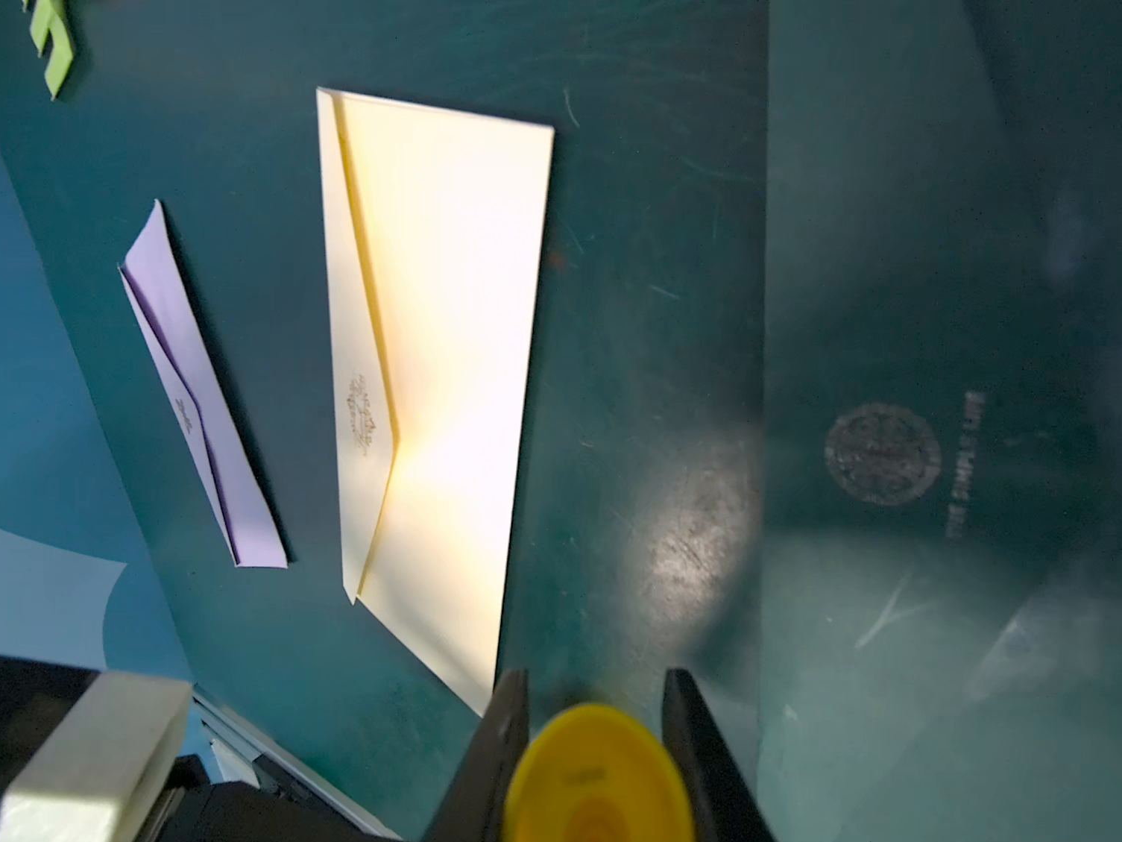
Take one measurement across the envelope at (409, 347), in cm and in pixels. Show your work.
Actual size ~ 22.2 cm
Edge pixels: (380, 620), (435, 108)
Apparent size = sqrt((435 - 380)**2 + (620 - 108)**2) = 515 px
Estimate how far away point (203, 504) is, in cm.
40.2
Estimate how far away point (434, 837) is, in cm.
6.6
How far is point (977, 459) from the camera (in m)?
0.098
